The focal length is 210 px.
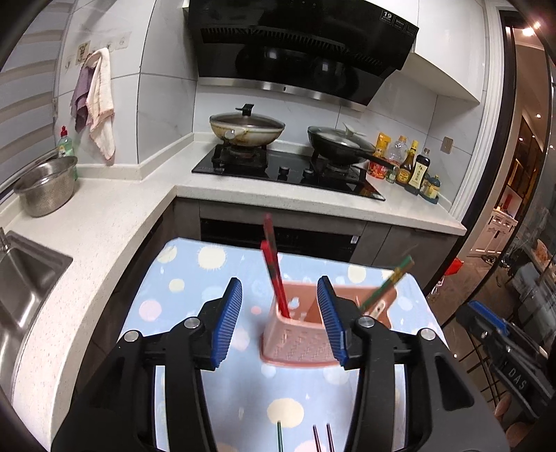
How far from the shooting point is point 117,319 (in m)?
0.315

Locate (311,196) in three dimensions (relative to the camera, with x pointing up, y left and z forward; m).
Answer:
(0.096, -0.108, 0.698)

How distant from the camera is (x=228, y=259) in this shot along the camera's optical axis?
0.454 m

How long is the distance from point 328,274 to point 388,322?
0.213 metres

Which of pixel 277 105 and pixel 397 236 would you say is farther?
pixel 277 105

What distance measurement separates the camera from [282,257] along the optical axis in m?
0.479

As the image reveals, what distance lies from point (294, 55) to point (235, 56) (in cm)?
26.7

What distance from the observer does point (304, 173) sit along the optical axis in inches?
30.98

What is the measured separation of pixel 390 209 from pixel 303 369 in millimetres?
670

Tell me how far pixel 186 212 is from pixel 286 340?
1.892 ft

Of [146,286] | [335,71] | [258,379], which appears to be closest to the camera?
[258,379]

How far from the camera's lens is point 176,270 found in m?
0.410

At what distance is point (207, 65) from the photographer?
0.774 m

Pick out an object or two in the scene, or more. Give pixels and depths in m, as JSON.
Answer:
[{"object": "green chopstick", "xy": [390, 281], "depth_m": 0.249}, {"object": "blue dotted cloth", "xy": [181, 298], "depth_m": 0.358}, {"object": "red chopsticks", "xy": [275, 275], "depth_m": 0.217}]

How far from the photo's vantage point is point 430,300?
1249 millimetres

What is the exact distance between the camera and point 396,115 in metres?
1.033

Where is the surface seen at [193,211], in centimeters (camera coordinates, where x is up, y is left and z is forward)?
(4.8, 28.8, 68.1)

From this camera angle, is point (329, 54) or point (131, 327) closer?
point (131, 327)
